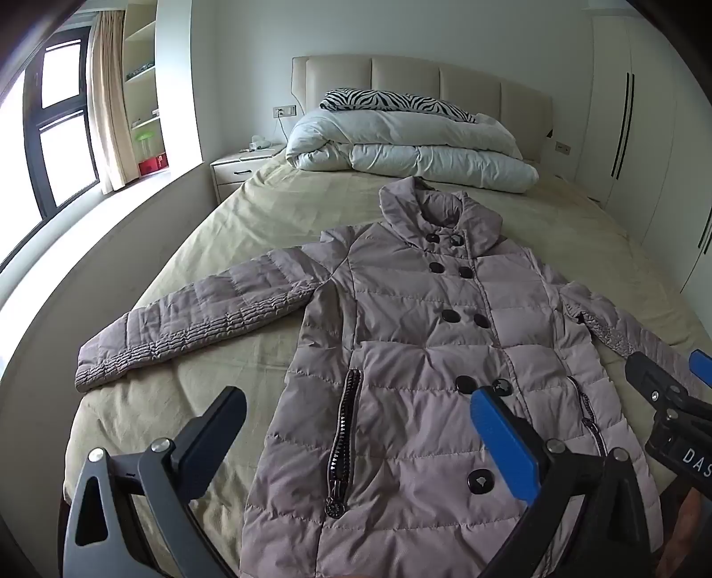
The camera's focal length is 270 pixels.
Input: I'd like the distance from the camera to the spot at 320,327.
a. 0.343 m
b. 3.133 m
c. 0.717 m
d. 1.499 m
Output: a
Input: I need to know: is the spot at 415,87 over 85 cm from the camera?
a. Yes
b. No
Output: a
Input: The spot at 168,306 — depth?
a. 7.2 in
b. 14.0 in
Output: b
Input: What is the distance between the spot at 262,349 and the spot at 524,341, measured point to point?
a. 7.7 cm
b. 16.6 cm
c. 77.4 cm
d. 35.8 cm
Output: d
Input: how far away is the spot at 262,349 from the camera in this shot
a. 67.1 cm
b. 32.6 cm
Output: b
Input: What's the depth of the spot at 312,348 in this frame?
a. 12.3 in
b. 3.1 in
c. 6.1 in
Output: a
